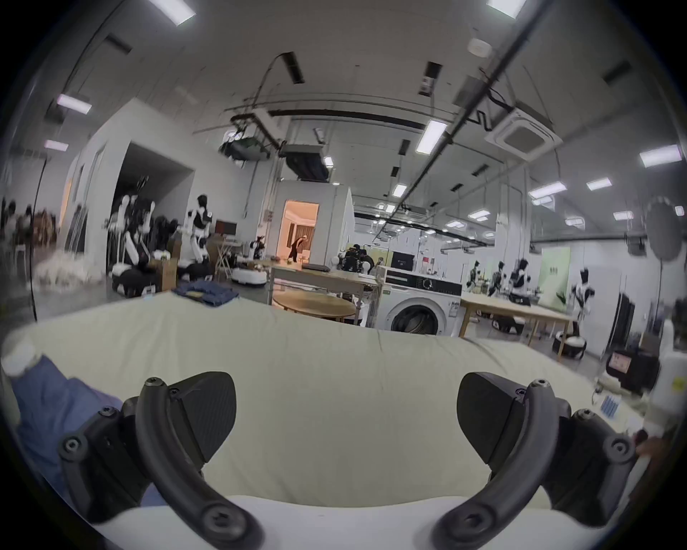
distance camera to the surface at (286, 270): 1.5 meters
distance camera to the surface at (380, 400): 0.4 meters
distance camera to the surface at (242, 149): 4.4 meters
